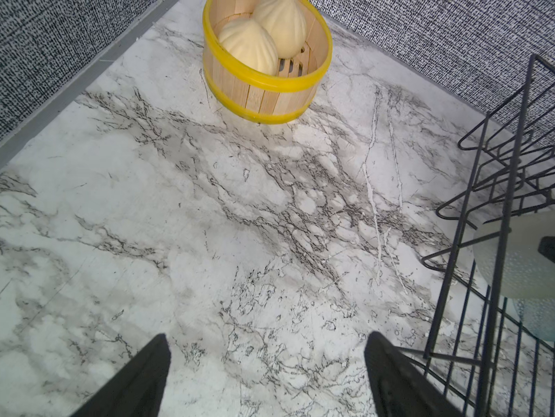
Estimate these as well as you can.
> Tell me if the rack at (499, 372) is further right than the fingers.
yep
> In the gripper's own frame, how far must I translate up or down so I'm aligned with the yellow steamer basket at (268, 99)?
up: 78 mm
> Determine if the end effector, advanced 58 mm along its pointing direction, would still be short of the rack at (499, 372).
yep
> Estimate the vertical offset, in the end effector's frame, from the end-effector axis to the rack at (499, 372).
down: 199 mm
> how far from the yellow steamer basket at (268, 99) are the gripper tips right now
about 256 mm
